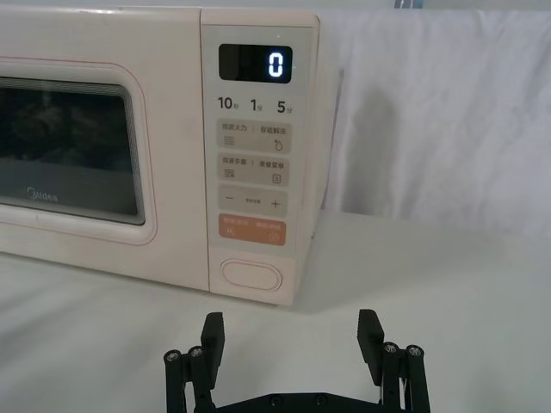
* **the orange rectangular key at [251, 229] to the wide cream pill-shaped button at [251, 274] straight line:** 5 centimetres
* **nearer item, the wide cream pill-shaped button at [251, 274] vs the spot at pixel [98, 16]:** the spot at pixel [98, 16]
* **range to the orange rectangular key at [251, 229]:** 29 centimetres
* **the spot at pixel [219, 243] depth from viewpoint:** 30 centimetres
* **estimated depth of the spot at pixel [467, 308]:** 34 centimetres
* **the spot at pixel [102, 84] depth (from camera):** 27 centimetres
